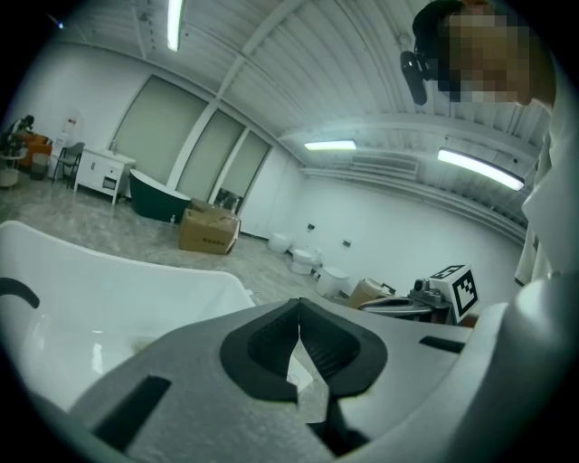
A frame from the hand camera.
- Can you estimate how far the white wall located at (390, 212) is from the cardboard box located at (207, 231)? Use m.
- 3.41 m
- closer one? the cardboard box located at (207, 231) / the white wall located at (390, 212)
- The cardboard box
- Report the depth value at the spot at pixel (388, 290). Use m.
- 2.10 m
